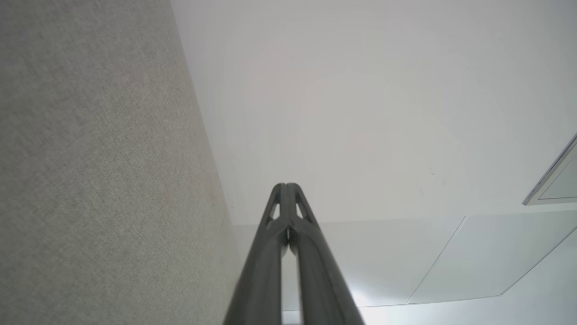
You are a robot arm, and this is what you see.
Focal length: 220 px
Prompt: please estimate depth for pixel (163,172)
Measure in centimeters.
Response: 24.3

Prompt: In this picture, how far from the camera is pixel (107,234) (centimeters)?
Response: 16.6

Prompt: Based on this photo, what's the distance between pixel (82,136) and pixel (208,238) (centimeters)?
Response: 26.7

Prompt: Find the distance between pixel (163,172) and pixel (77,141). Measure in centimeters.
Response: 10.3

